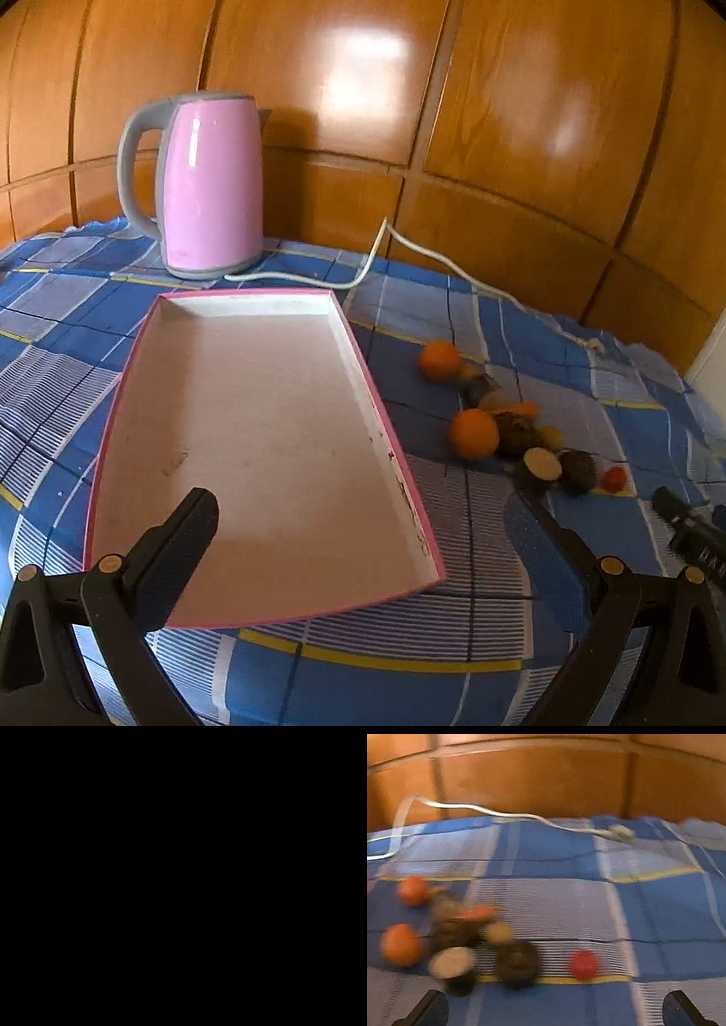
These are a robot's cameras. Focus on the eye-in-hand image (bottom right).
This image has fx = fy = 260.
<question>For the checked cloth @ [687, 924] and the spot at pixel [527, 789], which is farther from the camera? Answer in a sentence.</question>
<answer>Depth comparison of the checked cloth @ [687, 924] and the spot at pixel [527, 789]: the farther is the spot at pixel [527, 789].</answer>
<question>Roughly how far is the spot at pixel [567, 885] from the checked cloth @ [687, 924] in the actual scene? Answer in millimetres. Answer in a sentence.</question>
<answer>The straight-line distance between the spot at pixel [567, 885] and the checked cloth @ [687, 924] is 151 millimetres.</answer>
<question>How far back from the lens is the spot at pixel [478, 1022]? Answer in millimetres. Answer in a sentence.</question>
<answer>The camera is separated from the spot at pixel [478, 1022] by 170 millimetres.</answer>
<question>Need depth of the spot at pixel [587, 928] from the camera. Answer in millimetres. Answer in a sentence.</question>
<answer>The estimated depth of the spot at pixel [587, 928] from the camera is 257 millimetres.</answer>
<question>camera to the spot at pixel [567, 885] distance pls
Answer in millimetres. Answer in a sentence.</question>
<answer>The spot at pixel [567, 885] is at a depth of 317 millimetres.</answer>
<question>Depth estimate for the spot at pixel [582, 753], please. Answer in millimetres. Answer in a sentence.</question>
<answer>The camera is separated from the spot at pixel [582, 753] by 452 millimetres.</answer>
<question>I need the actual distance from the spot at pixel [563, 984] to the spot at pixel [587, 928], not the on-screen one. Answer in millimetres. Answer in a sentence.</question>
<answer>The Euclidean distance from the spot at pixel [563, 984] to the spot at pixel [587, 928] measures 73 millimetres.</answer>
